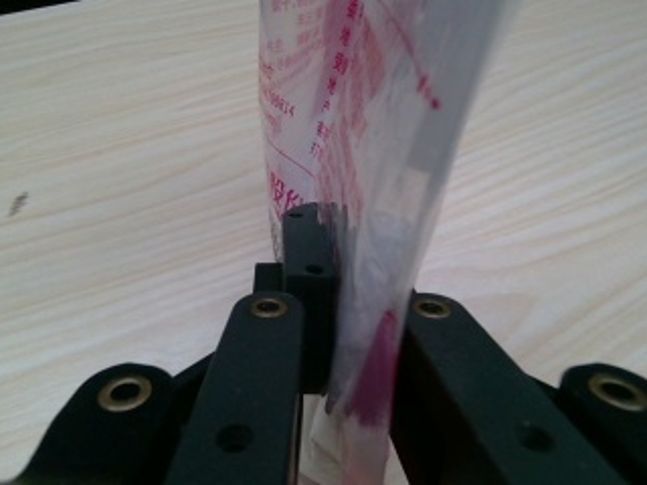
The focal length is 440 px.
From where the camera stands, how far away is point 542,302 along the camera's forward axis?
18.6 cm

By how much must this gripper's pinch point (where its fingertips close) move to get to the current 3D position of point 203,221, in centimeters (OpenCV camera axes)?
(-5.9, -1.2, 9.2)

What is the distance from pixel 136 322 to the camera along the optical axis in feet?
0.56

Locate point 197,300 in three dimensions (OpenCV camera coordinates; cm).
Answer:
(-5.2, 2.4, 17.8)

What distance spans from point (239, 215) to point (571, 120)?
7.87 inches

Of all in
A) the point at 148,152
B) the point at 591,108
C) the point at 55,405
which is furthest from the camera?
the point at 591,108

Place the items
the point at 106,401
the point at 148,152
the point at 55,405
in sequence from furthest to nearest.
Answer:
1. the point at 148,152
2. the point at 55,405
3. the point at 106,401

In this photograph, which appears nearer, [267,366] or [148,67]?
[267,366]

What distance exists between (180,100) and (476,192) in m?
0.18

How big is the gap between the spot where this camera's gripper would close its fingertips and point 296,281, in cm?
2.8

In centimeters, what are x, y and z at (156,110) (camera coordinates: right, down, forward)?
(-9.9, -7.9, 25.5)

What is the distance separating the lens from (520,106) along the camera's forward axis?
269 mm

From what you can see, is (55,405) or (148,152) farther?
(148,152)

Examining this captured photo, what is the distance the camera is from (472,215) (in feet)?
0.70

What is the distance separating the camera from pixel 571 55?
1.007ft

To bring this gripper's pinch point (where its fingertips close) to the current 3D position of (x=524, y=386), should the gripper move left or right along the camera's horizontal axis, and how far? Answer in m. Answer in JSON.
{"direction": "right", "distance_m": 0.024}

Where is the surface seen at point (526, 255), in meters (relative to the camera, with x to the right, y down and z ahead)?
(0.090, 0.006, 0.200)

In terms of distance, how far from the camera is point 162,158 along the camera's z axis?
22.9 cm

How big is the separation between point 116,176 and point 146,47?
129mm

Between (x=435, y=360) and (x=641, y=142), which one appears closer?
(x=435, y=360)

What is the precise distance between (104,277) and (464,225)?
163mm

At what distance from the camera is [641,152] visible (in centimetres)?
24.7

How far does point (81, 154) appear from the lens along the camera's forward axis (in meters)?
0.23

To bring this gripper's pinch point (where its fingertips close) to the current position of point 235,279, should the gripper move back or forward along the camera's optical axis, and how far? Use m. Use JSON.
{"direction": "forward", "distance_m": 0.074}

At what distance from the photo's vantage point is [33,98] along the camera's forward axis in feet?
0.85

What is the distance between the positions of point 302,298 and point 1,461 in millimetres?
131

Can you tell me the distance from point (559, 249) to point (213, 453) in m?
0.20
